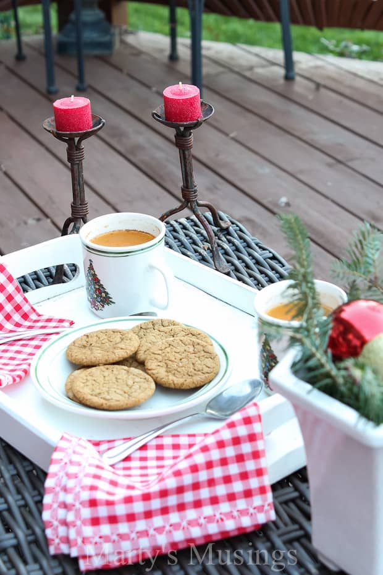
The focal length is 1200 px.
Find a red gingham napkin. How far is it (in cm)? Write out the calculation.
Location: (157, 493)
Edge pixels: (44, 519), (265, 468)
Span in pixels = sqrt((265 - 44)^2 + (519 - 468)^2) = 227 px
Actual span ≈ 18.7 cm
Depth = focal length * actual span / span in pixels = 1200 * 18.7 / 227 = 98.9 cm
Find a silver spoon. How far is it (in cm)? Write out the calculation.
Location: (211, 410)
Edge pixels: (102, 459), (262, 384)
Span in pixels = sqrt((262 - 102)^2 + (459 - 384)^2) = 177 px
Actual span ≈ 15.9 cm
Depth = focal length * actual span / span in pixels = 1200 * 15.9 / 177 = 107.8 cm
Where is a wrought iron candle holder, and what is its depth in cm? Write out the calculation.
Location: (190, 181)
Edge pixels: (162, 104), (216, 269)
Span in pixels = sqrt((216 - 162)^2 + (269 - 104)^2) = 174 px
Actual span ≈ 20.0 cm
Depth = focal length * actual span / span in pixels = 1200 * 20.0 / 174 = 137.9 cm
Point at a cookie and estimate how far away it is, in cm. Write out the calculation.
Location: (112, 387)
Edge pixels: (71, 387), (155, 387)
Span in pixels = 155 - 71 = 84 px
Actual span ≈ 7.6 cm
Depth = focal length * actual span / span in pixels = 1200 * 7.6 / 84 = 108.6 cm
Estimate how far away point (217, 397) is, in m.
1.095
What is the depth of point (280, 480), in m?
1.060
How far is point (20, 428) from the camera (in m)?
1.071
